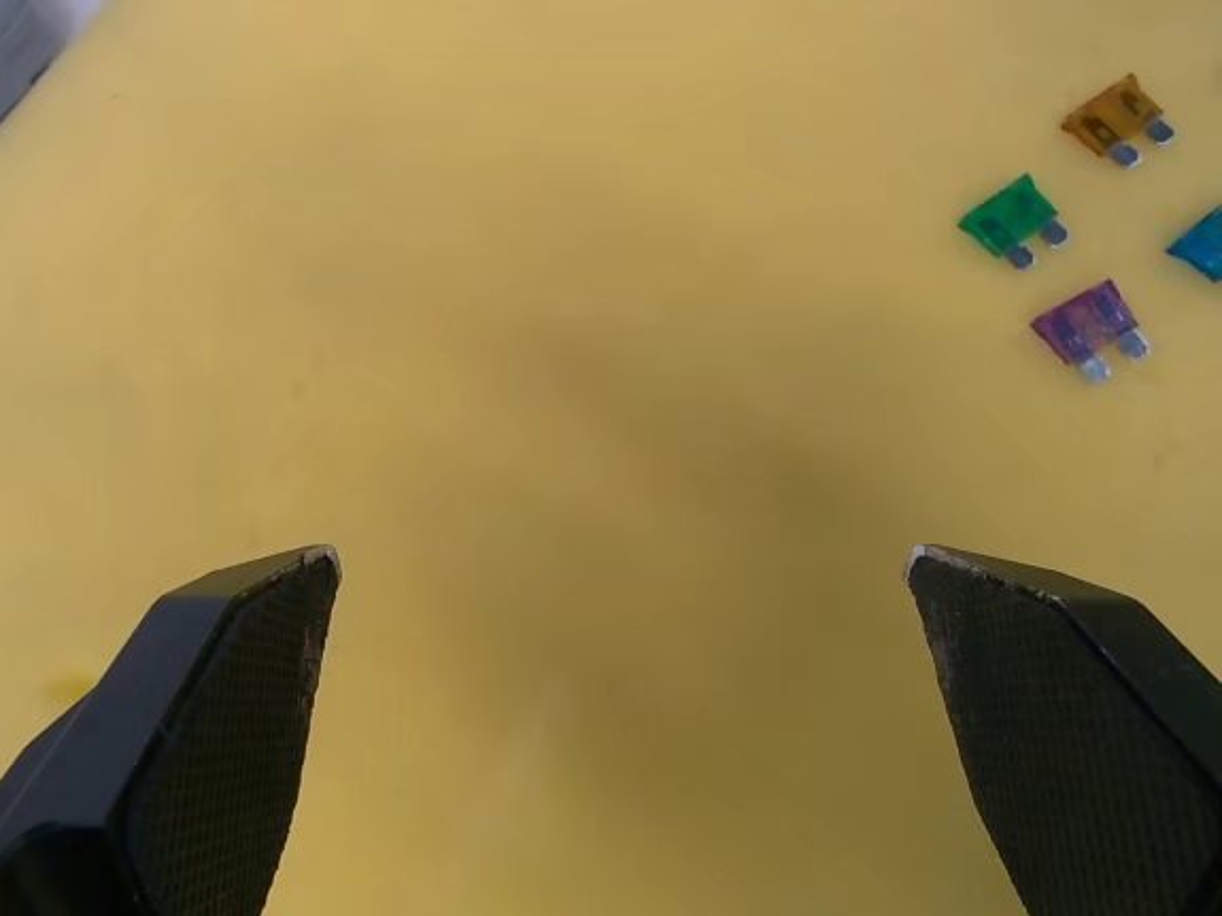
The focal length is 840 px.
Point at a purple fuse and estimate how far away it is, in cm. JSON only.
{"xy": [1097, 319], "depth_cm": 18.3}
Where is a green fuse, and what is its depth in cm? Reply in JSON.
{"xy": [1021, 213], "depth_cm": 19.5}
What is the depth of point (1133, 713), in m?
0.064
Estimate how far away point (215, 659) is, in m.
0.068
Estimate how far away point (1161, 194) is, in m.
0.191
